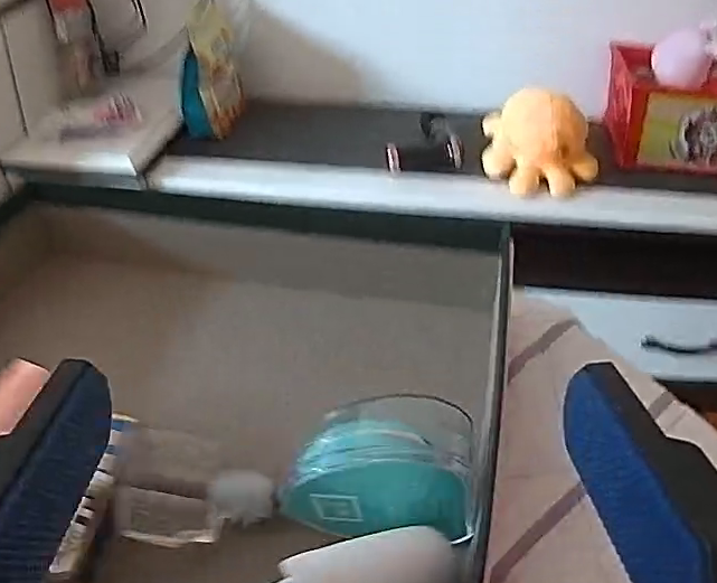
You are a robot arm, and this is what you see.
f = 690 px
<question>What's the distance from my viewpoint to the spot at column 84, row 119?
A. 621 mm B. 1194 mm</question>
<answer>B.</answer>
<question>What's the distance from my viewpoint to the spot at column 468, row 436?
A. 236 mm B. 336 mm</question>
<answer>A.</answer>
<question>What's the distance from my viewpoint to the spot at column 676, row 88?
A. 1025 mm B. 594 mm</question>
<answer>A.</answer>
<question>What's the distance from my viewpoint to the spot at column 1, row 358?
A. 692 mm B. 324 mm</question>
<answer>B.</answer>
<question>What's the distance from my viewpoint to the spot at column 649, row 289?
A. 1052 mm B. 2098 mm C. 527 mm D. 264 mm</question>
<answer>A.</answer>
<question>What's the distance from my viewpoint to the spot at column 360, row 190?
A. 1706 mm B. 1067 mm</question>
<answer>B.</answer>
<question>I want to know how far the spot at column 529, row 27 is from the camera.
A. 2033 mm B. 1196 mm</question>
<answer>B.</answer>
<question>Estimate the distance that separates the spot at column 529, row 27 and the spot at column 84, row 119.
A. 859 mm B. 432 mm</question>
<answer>A.</answer>
